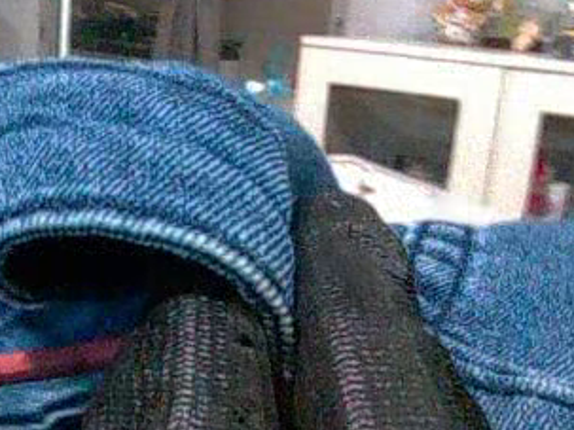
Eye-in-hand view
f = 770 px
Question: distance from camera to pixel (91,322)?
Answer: ~0.091 meters

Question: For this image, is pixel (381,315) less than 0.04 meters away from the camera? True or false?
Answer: false

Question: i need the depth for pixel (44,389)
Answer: ~0.093 meters

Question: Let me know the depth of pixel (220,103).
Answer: ~0.088 meters

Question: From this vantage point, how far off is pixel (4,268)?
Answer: ~0.087 meters

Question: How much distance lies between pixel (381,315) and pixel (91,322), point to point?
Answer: ~0.038 meters

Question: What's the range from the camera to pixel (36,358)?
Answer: ~0.087 meters

